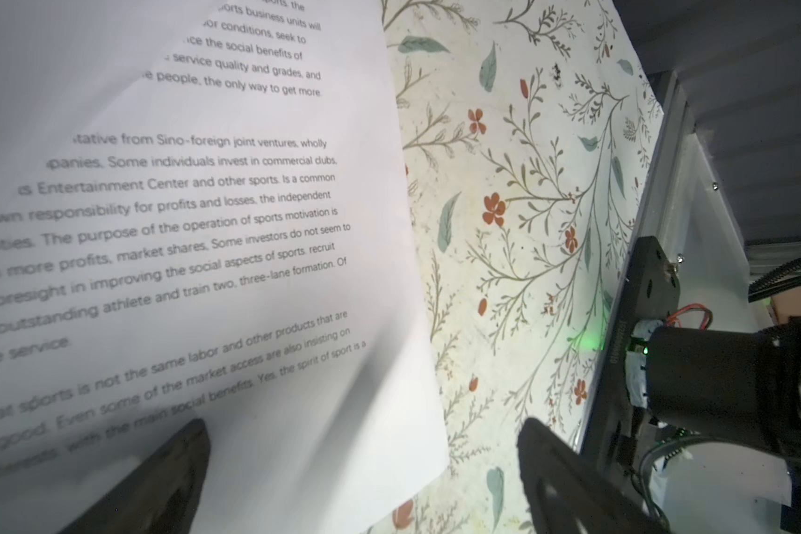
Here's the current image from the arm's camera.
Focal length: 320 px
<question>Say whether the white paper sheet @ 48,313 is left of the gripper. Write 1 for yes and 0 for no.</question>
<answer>1</answer>
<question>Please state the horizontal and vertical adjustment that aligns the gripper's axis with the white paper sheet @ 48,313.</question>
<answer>Left: 80mm, then up: 39mm.</answer>
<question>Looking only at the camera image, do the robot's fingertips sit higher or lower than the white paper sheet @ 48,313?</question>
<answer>Lower.</answer>
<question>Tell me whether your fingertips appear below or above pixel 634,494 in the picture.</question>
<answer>Above.</answer>
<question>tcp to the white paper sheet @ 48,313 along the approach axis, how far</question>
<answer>6mm.</answer>
